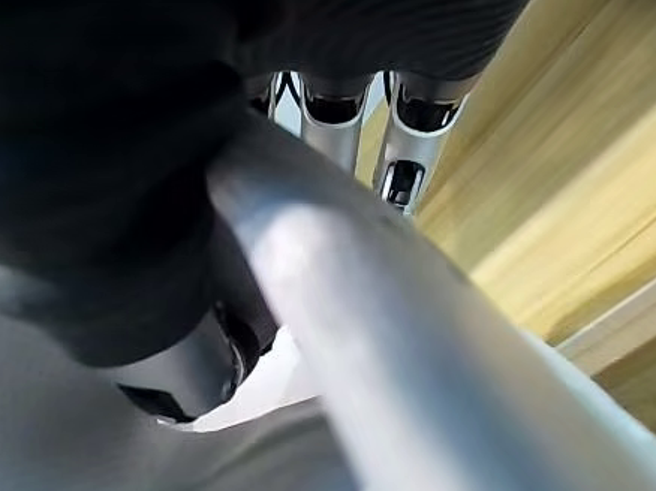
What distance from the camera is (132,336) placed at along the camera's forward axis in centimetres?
6.8

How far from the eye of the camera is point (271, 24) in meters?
0.06

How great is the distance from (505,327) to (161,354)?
0.06 m

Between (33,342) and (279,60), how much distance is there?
0.06 metres

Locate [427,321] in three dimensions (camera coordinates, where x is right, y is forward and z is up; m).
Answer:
(0.013, 0.062, -0.010)

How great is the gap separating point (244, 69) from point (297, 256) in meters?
0.03

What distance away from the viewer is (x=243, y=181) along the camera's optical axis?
6.8 centimetres

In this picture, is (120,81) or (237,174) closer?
(120,81)

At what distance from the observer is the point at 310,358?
6.3 centimetres

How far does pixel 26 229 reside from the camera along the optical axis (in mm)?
48

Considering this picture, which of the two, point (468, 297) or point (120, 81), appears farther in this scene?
point (468, 297)

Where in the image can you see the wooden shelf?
[602,184]

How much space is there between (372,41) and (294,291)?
0.04 m

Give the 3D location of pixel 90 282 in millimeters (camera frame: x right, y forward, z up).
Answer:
(-32, 58, -5)

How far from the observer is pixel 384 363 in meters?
0.06

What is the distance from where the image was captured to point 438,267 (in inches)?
2.87

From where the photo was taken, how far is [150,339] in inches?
2.77
